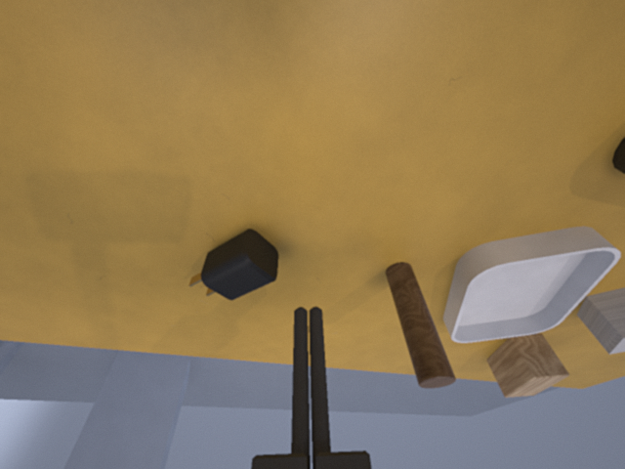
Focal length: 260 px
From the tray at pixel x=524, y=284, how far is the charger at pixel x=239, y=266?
20.4 cm
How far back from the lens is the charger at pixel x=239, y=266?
13.2 cm
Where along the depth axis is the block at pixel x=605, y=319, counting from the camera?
20.4 cm
